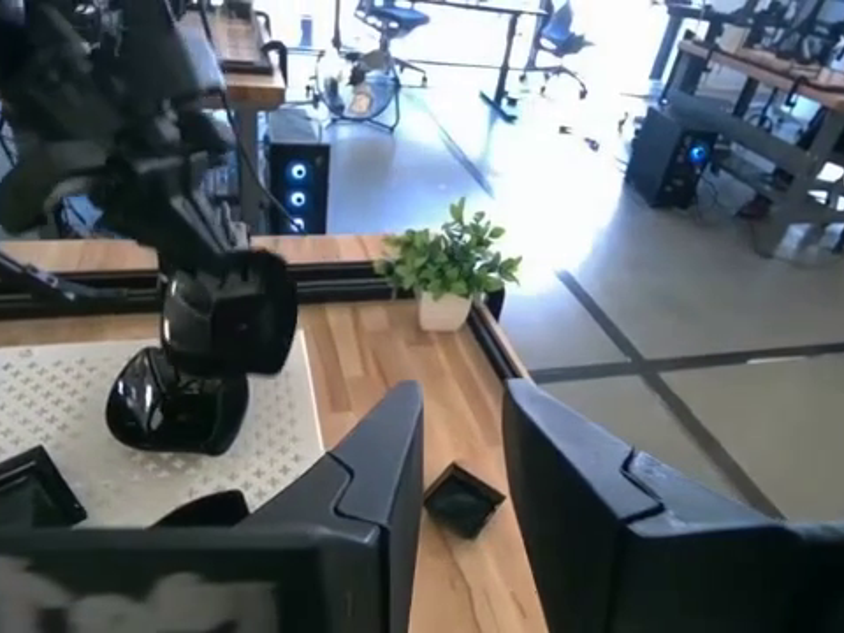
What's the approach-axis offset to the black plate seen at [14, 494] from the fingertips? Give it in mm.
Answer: Approximately 160 mm.
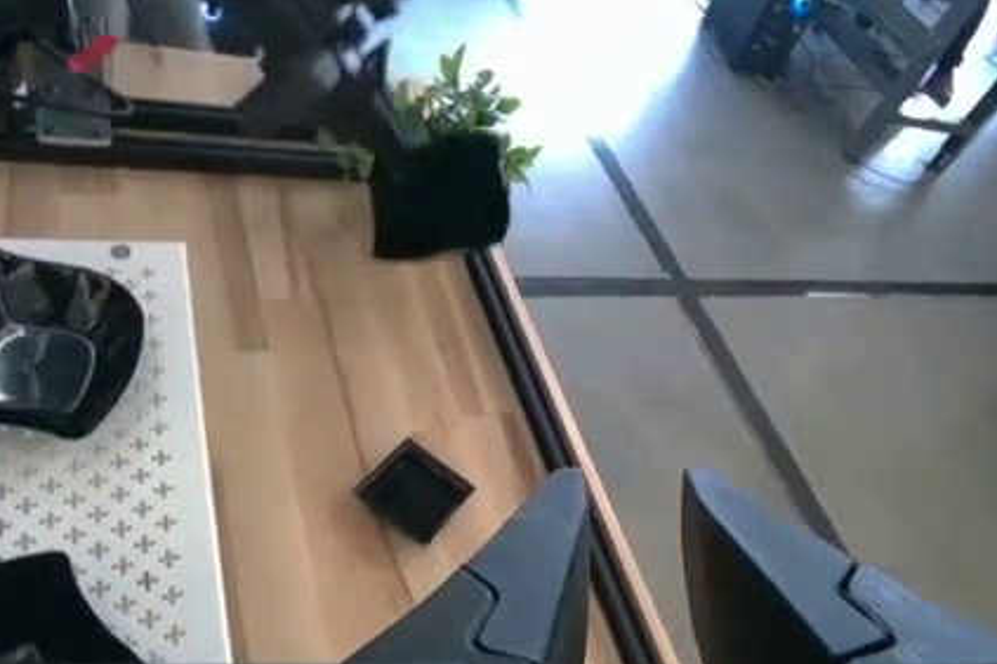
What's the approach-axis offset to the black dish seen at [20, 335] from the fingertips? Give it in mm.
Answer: Approximately 215 mm.
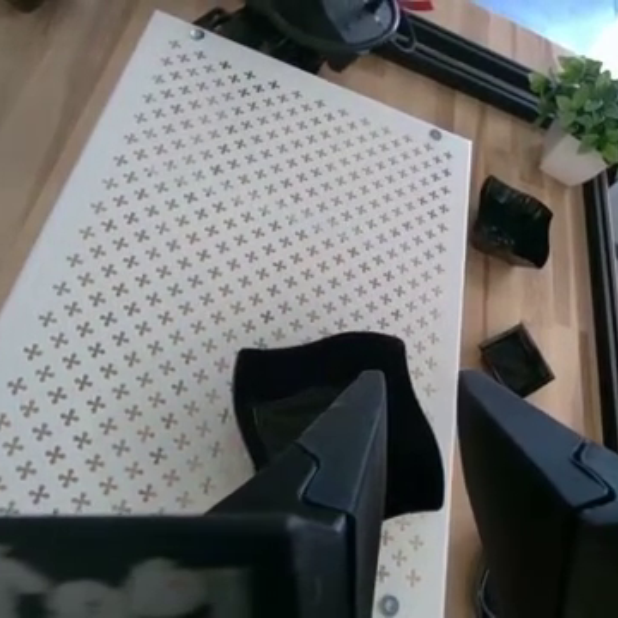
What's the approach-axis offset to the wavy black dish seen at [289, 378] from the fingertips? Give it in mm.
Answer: Approximately 131 mm.
